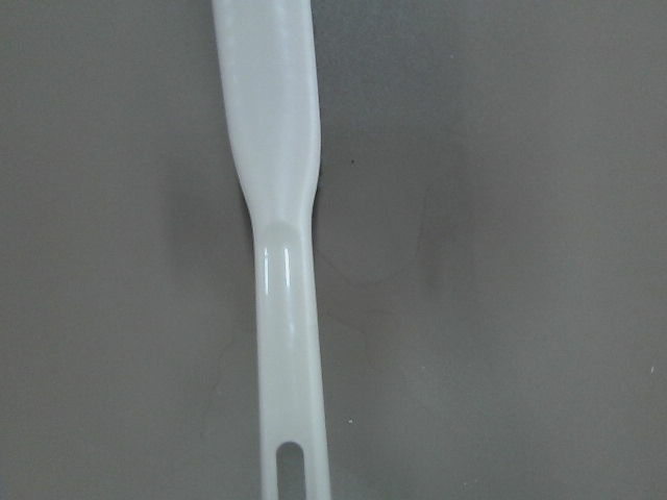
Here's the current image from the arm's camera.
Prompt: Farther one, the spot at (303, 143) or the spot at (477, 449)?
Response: Between the spot at (303, 143) and the spot at (477, 449), the greater distance from the camera belongs to the spot at (477, 449).

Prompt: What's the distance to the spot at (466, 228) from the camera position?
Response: The distance from the camera to the spot at (466, 228) is 25.2 cm.

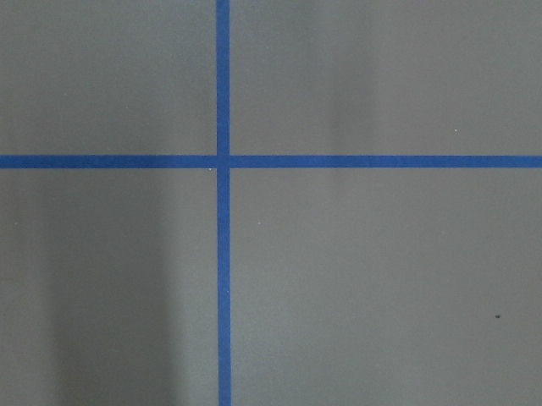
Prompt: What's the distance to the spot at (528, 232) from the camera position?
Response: The distance from the camera to the spot at (528, 232) is 32.8 cm.

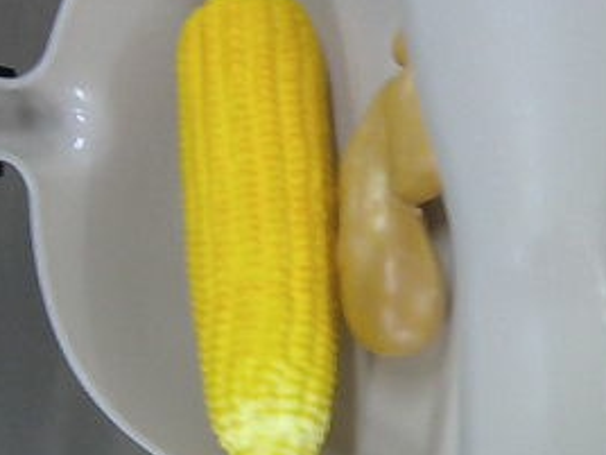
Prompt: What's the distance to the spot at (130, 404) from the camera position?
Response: The distance from the camera to the spot at (130, 404) is 37.6 cm.

